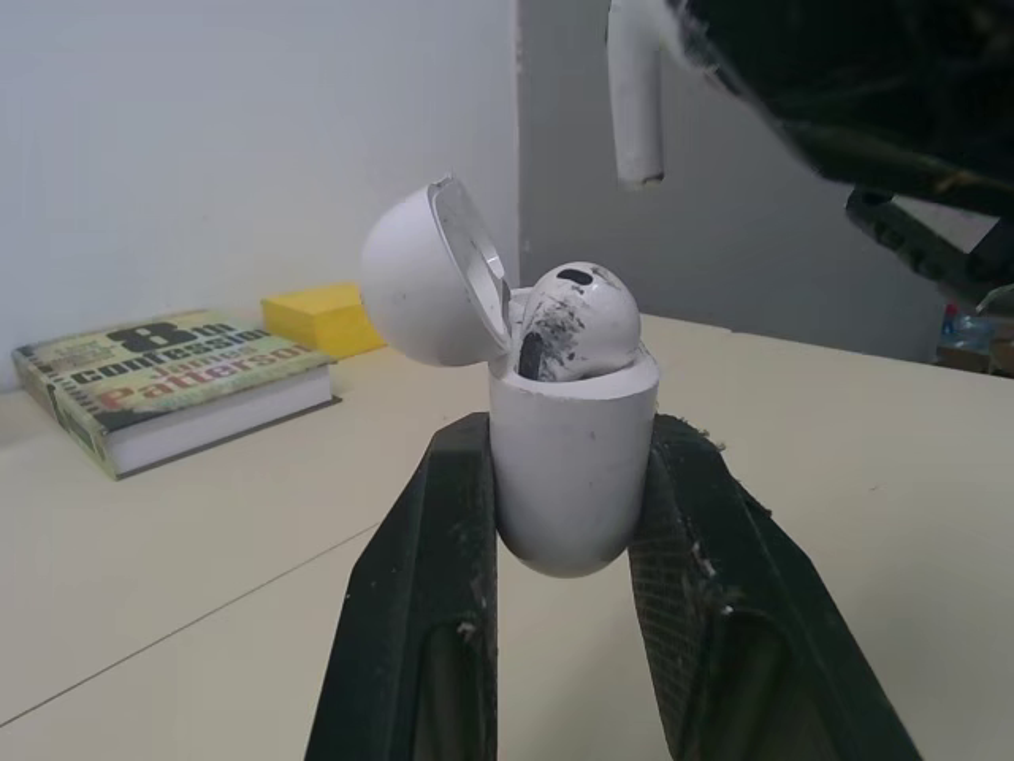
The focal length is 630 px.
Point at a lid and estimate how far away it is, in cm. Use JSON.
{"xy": [434, 286], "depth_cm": 6.6}
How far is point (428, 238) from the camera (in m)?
0.065
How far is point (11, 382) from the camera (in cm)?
52.1
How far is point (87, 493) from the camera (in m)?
0.367
